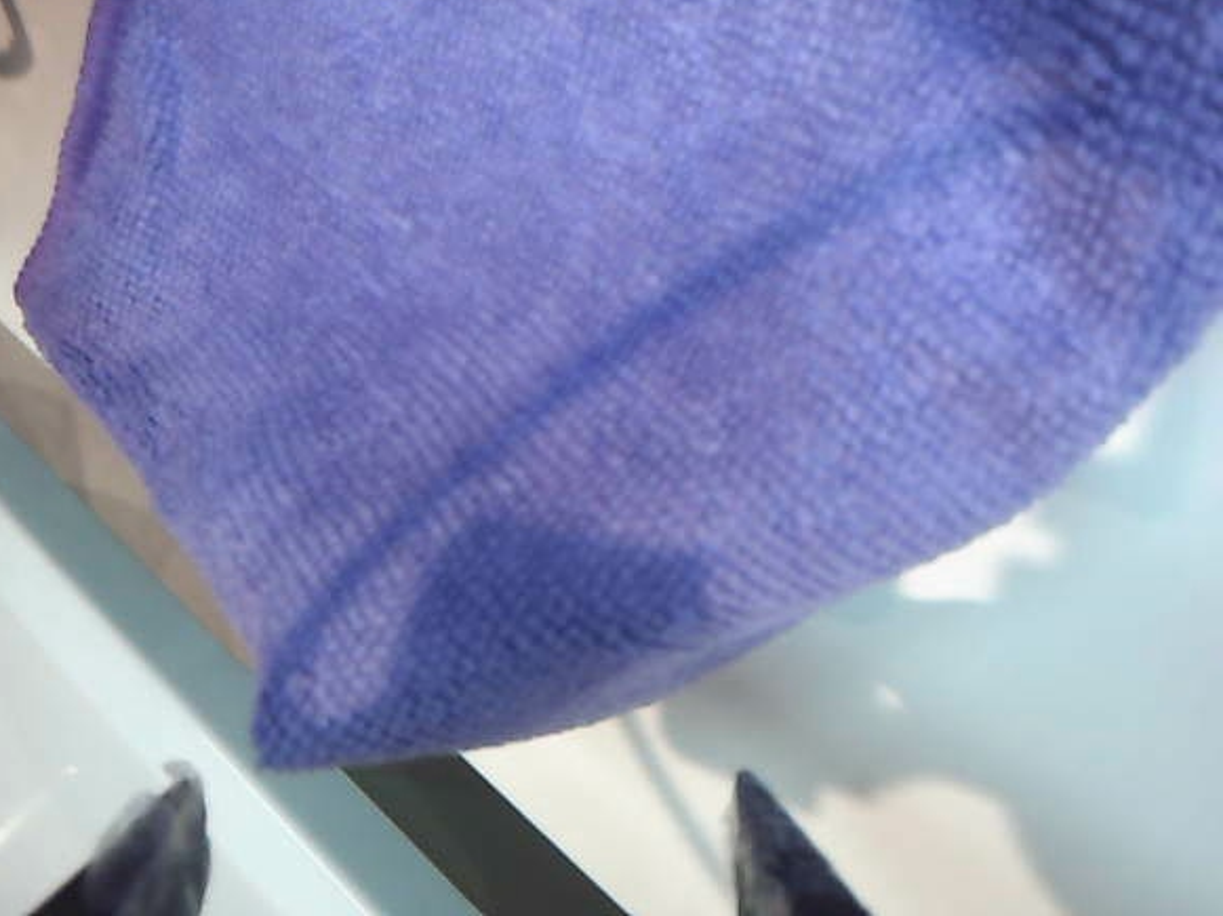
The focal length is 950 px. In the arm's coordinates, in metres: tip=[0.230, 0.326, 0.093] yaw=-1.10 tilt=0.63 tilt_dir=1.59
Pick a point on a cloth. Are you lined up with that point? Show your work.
Cloth: pixel (592, 308)
Where the gripper would land if lowered straight down: (592, 677)
Error right in the picture ≈ -0.016 m
Error up in the picture ≈ 0.039 m
Picture right, in the arm's axes = (cos(yaw), sin(yaw)) = (cos(-1.10), sin(-1.10)) = (0.454, -0.891)
Picture up, in the arm's axes = (-sin(yaw), cos(yaw)) = (0.891, 0.454)
Move = error right × picture right + error up × picture up = -0.016 × (0.454, -0.891) + 0.039 × (0.891, 0.454) = (0.027, 0.032) m
New position = tip + move = (0.230, 0.326) + (0.027, 0.032) = (0.257, 0.358) m
Distance to move = √(0.027² + 0.032²) = 0.042 m
Lined up (within 0.02 m)? 0.042 ≥ 0.02, so no
